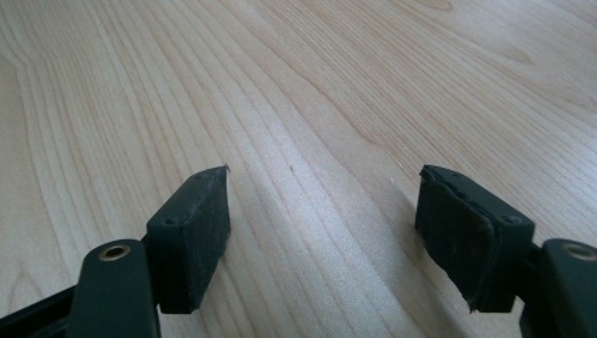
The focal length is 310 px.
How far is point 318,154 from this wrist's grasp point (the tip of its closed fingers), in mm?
15

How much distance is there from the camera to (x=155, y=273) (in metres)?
0.063

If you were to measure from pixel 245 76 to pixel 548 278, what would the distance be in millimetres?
128

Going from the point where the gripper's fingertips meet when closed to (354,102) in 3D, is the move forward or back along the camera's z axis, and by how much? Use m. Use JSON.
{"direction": "forward", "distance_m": 0.022}

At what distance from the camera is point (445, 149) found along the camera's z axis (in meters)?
0.121

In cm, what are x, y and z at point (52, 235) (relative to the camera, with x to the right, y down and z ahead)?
(-8.4, 2.3, 10.4)

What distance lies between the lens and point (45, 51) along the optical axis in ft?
0.499

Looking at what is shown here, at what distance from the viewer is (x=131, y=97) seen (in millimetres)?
136

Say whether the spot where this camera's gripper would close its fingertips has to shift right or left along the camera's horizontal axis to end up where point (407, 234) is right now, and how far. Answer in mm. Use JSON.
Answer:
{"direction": "right", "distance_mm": 29}

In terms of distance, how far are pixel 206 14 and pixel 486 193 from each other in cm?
16.1

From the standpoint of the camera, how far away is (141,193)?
0.368 ft

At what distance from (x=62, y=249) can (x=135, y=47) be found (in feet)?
0.336

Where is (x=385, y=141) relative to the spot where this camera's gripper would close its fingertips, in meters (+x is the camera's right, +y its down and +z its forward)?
(0.026, -0.018, 0.011)

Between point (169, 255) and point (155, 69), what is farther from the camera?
point (155, 69)

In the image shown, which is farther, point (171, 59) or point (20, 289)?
point (171, 59)

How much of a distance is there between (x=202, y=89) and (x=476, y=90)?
0.124m

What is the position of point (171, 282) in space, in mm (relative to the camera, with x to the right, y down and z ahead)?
(-26, 24, 64)

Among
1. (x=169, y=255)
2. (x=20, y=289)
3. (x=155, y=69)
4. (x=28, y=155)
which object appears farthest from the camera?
(x=155, y=69)

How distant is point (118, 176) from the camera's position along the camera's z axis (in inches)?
4.57

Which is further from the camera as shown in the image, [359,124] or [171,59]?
[171,59]

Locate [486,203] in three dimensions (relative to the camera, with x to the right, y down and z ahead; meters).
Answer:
(0.042, 0.008, 0.067)

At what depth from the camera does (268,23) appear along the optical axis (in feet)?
0.532

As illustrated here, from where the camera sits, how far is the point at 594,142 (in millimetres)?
123

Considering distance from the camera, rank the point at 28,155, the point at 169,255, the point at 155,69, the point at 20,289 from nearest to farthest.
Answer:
1. the point at 169,255
2. the point at 20,289
3. the point at 28,155
4. the point at 155,69

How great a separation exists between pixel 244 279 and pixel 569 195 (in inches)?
4.72

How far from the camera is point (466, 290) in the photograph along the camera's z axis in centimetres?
7.0

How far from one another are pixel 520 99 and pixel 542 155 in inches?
1.17
